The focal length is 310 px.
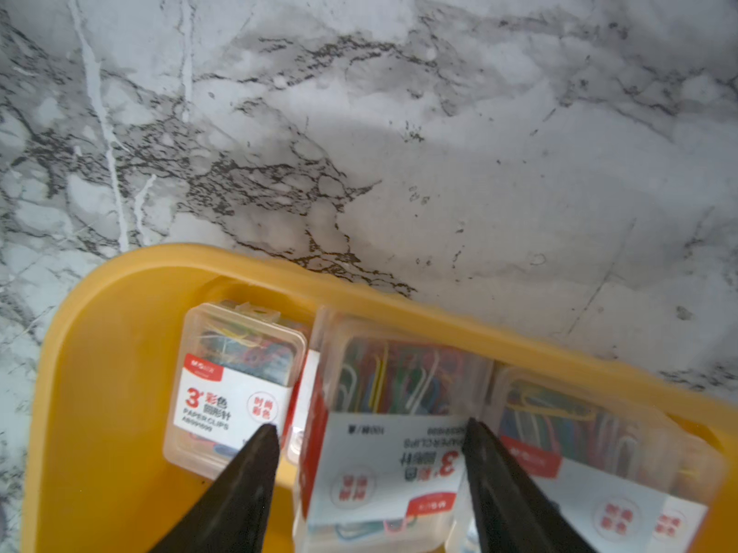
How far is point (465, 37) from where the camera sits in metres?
0.125

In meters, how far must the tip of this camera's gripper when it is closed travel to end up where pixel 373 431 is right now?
0.006

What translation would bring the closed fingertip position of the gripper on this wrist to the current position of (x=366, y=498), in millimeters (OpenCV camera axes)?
(-2, 16, 1)

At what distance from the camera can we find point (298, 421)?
126 millimetres

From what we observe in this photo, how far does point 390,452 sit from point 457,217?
0.297 ft

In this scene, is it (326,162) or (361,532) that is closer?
(361,532)

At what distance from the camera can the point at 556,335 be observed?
0.455 ft

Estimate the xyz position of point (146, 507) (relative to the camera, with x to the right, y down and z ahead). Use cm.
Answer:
(-9.8, 9.5, 13.9)

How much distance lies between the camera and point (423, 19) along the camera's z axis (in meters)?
0.126

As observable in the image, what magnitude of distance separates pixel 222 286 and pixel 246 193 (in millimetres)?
43

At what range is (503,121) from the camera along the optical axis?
12.8 cm

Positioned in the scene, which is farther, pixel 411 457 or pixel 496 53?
pixel 496 53

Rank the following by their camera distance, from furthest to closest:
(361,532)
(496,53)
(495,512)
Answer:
(496,53)
(361,532)
(495,512)

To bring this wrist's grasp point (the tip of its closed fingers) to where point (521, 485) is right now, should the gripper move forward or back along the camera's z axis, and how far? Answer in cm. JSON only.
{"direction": "back", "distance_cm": 2.5}

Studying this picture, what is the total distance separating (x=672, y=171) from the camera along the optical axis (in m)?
0.124

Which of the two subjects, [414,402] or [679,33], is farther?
[679,33]

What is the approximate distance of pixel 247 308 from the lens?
0.132m

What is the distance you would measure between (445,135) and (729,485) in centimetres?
16.2

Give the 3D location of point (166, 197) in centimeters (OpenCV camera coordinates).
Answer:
(-9.8, -3.6, 15.0)

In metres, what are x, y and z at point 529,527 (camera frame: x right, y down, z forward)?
(0.033, 0.048, 0.064)

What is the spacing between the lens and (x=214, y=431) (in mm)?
129

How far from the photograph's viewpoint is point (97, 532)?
12.1 cm

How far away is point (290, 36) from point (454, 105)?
0.077 meters

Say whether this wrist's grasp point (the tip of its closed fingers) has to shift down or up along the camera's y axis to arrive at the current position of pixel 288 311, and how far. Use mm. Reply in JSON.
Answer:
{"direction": "up", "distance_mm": 34}

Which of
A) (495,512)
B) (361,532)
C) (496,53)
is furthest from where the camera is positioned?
(496,53)

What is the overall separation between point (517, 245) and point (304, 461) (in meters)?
0.114

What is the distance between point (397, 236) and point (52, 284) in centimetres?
18.2
